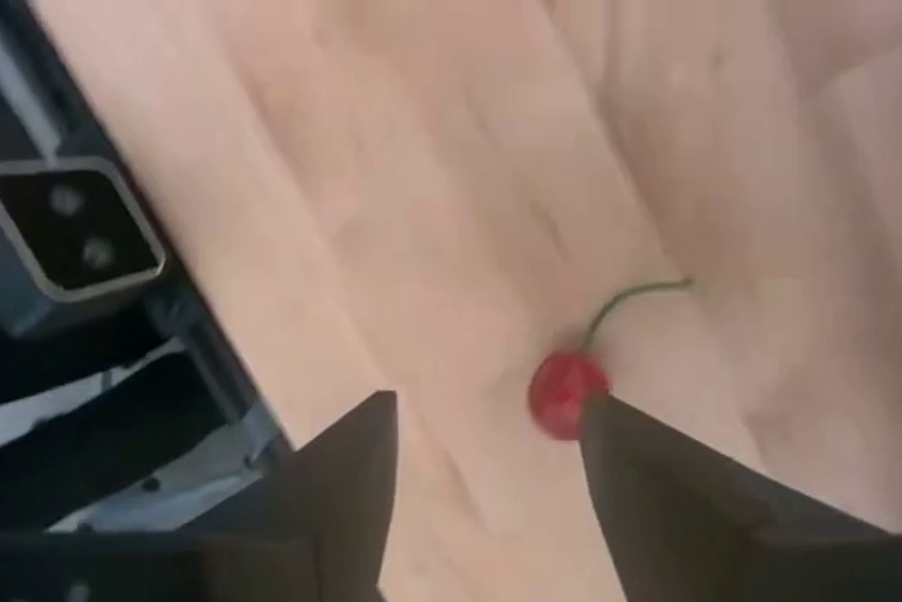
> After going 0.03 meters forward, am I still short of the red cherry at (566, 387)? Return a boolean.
True
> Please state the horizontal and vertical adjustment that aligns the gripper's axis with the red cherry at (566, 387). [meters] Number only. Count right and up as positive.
+0.025, -0.021
